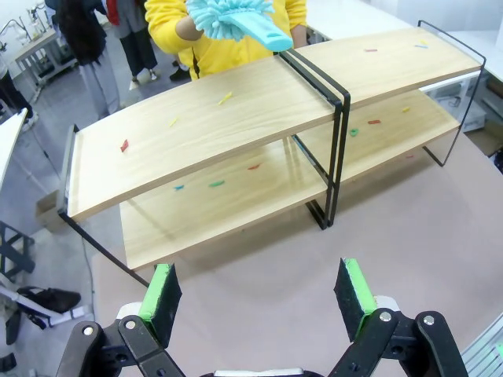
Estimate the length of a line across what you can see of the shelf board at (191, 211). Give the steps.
Actual span: about 39.0 cm
Edge pixels: (124, 238), (309, 164)
Span in the image = sqrt((309 - 124)^2 + (238 - 164)^2) = 199 px
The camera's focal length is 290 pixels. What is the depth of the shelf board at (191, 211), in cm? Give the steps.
Distance from the camera = focal length * actual span / span in the image = 290 * 39.0 / 199 = 56.8 cm
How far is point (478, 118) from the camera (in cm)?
166.2
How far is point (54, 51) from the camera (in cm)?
365.7
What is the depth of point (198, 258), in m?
0.641
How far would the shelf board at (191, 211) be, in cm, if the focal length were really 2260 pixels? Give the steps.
Distance from the camera = focal length * actual span / span in the image = 2260 * 39.0 / 199 = 442.9 cm
